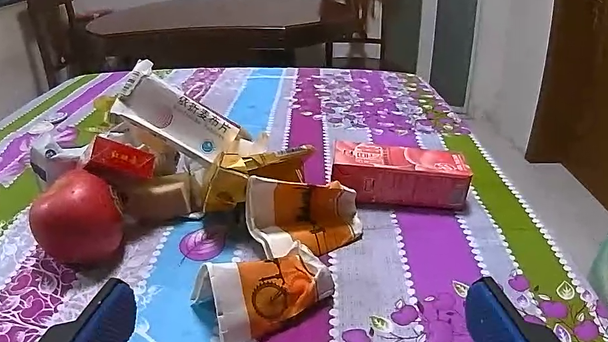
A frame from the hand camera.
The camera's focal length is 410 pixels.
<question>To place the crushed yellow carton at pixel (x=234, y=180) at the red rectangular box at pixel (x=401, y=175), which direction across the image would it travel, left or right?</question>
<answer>right</answer>
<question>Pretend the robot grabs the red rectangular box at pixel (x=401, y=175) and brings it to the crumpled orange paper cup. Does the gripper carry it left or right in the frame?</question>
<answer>left</answer>
